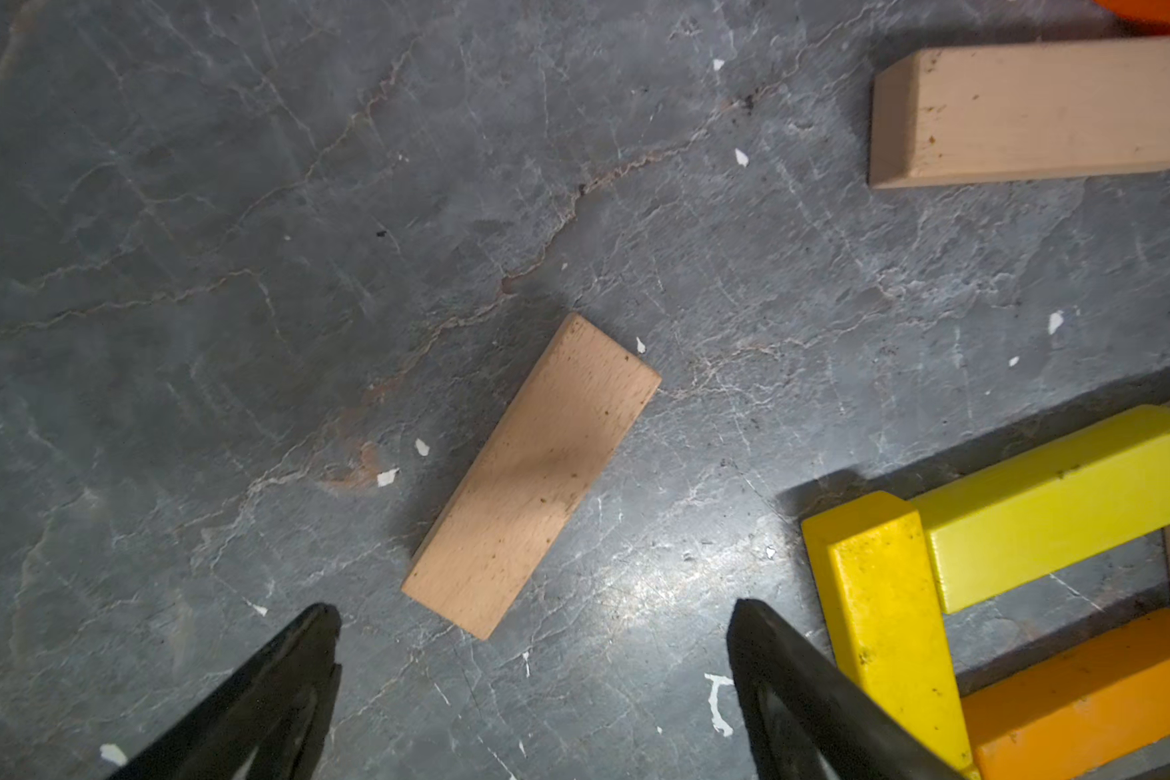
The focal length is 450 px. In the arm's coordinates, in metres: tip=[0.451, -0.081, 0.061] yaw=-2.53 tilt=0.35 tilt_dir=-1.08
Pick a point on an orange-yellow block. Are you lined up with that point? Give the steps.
Orange-yellow block: at (1041, 725)
Where the gripper would land: (530, 555)
Offset right in the picture ≈ 0.166 m
Offset up in the picture ≈ -0.061 m
Picture right, in the arm's axes = (cos(yaw), sin(yaw)) = (cos(-2.53), sin(-2.53)) = (-0.819, -0.574)
Picture up, in the arm's axes = (-sin(yaw), cos(yaw)) = (0.574, -0.819)
Move = offset right * picture right + offset up * picture up = 0.166 * (-0.819, -0.574) + (-0.061) * (0.574, -0.819) = (-0.171, -0.045) m
New position = tip + move = (0.451, -0.081) + (-0.171, -0.045) = (0.280, -0.126) m
Distance to move = sqrt((-0.171)^2 + (-0.045)^2) = 0.177 m
Lined up (within 0.02 m)? 0.177 >= 0.02, so no
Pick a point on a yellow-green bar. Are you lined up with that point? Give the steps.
Yellow-green bar: at (1033, 514)
Where the gripper would land: (530, 555)
Offset right in the picture ≈ 0.149 m
Offset up in the picture ≈ 0.008 m
Picture right, in the arm's axes = (cos(yaw), sin(yaw)) = (cos(-2.53), sin(-2.53)) = (-0.819, -0.574)
Picture up, in the arm's axes = (-sin(yaw), cos(yaw)) = (0.574, -0.819)
Move = offset right * picture right + offset up * picture up = 0.149 * (-0.819, -0.574) + 0.008 * (0.574, -0.819) = (-0.117, -0.092) m
New position = tip + move = (0.451, -0.081) + (-0.117, -0.092) = (0.334, -0.173) m
Distance to move = sqrt((-0.117)^2 + (-0.092)^2) = 0.149 m
Lined up (within 0.02 m)? 0.149 >= 0.02, so no
